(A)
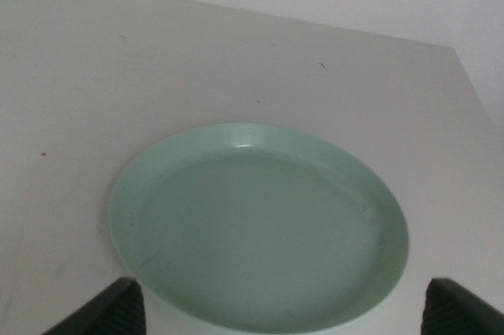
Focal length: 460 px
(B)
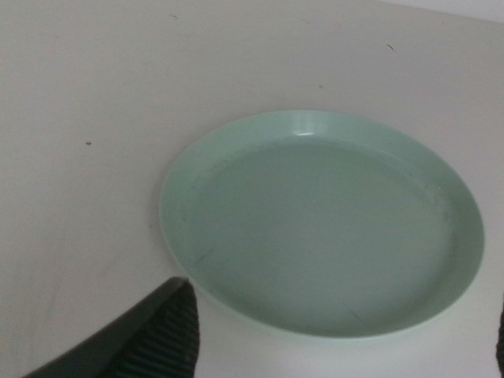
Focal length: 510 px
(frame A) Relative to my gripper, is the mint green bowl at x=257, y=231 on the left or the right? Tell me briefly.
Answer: Relative to the gripper, the mint green bowl at x=257, y=231 is on the left.
